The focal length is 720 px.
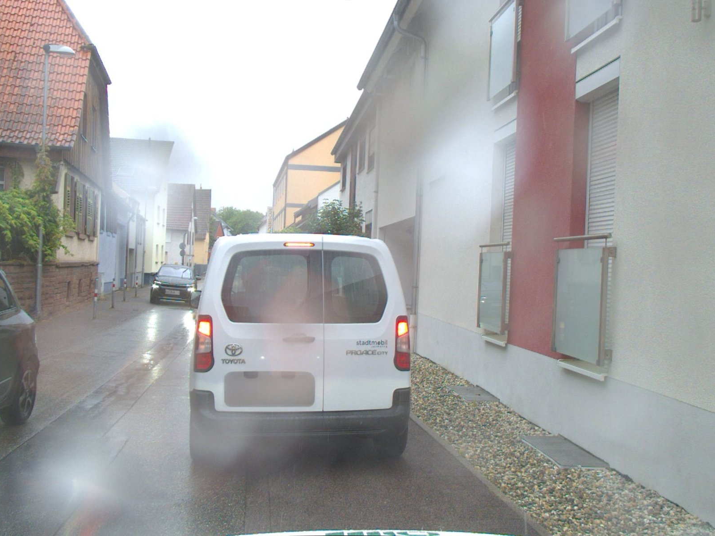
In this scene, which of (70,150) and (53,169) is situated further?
(70,150)

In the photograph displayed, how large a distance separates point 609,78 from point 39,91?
57.4ft

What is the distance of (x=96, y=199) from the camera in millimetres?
25904

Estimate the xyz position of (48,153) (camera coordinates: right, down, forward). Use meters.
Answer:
(-7.91, -2.79, 18.32)

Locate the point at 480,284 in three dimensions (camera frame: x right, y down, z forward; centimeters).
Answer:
(169, 21, 999)

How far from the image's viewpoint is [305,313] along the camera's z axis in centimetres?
548

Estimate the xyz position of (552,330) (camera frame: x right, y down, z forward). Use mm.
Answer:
(1991, 608, 7421)

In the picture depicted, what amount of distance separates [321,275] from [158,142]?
186 ft

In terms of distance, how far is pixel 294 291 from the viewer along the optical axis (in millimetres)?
5467

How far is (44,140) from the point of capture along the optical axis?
18.5 metres

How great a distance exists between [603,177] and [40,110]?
16.8 metres

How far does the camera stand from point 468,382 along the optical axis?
10.0 meters

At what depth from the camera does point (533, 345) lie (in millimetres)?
7868

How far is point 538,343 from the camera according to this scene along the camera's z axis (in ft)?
25.4

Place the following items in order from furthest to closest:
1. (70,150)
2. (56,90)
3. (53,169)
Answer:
1. (56,90)
2. (70,150)
3. (53,169)

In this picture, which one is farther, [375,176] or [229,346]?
[375,176]

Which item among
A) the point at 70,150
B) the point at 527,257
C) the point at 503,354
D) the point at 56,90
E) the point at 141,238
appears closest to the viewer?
the point at 527,257

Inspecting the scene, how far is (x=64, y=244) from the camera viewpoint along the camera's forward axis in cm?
1789

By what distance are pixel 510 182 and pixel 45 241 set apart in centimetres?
1287

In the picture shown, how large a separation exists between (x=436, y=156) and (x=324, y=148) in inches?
1643

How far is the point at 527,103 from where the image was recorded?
328 inches

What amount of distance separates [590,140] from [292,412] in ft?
12.5

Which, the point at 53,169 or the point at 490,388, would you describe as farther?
the point at 53,169
